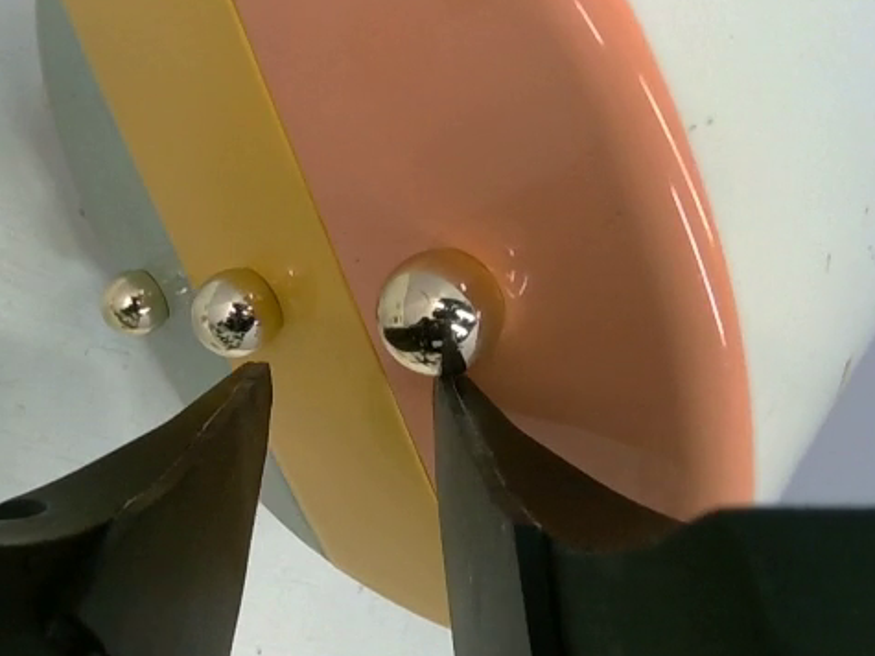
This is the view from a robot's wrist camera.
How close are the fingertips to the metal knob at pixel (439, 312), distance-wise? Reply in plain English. Something like 0.039 metres.
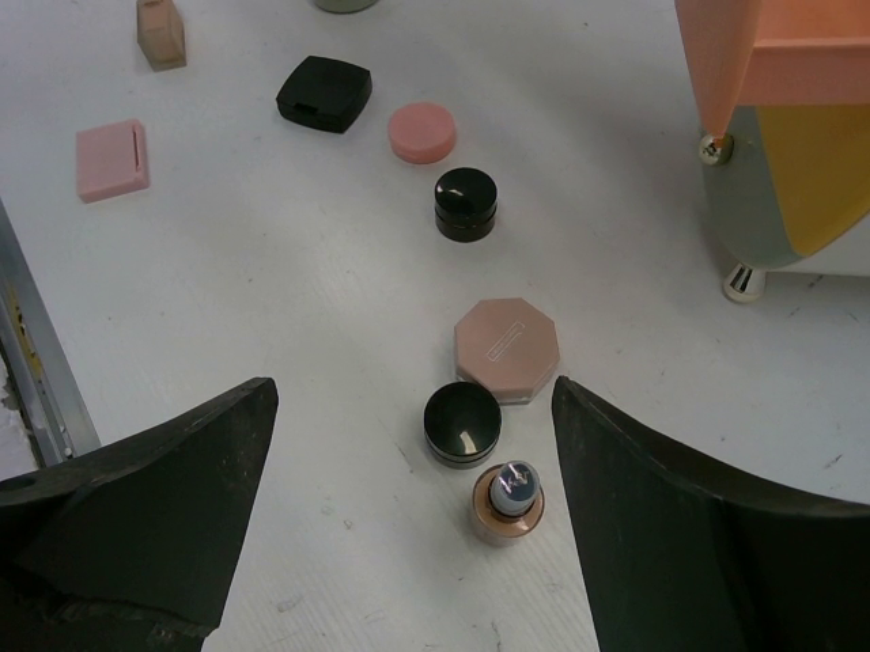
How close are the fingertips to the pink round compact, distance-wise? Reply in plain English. Something like 0.337 metres.
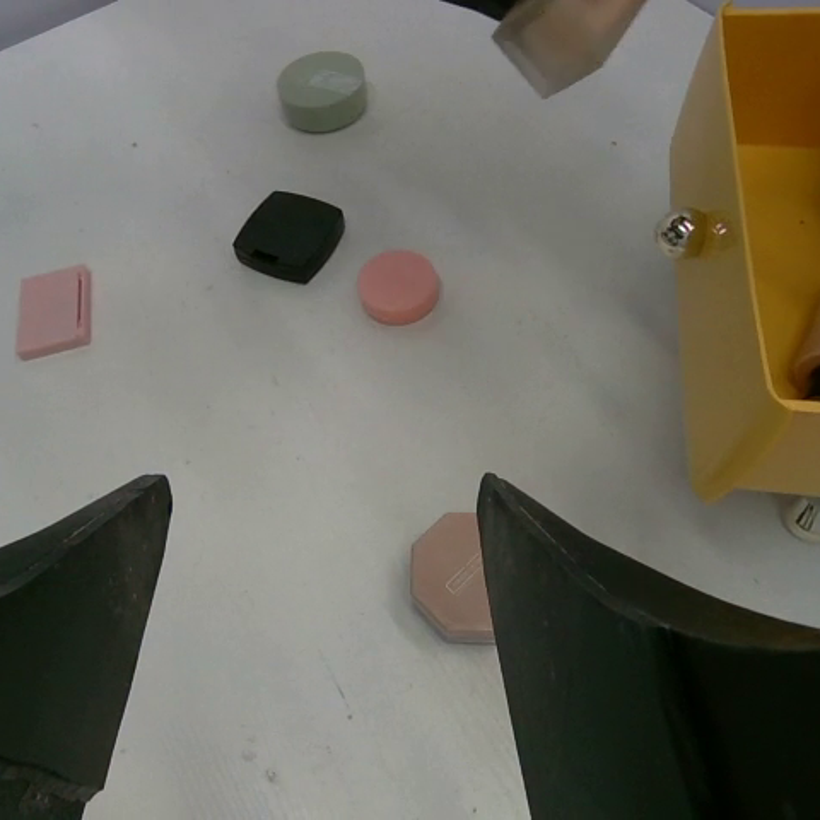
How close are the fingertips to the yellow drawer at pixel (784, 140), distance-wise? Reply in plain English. Something like 0.356 metres.
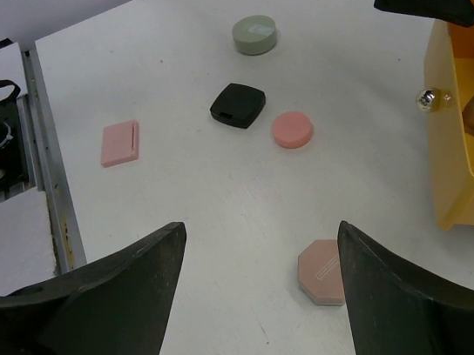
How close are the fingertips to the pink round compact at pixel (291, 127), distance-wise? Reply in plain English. Something like 0.339 metres.
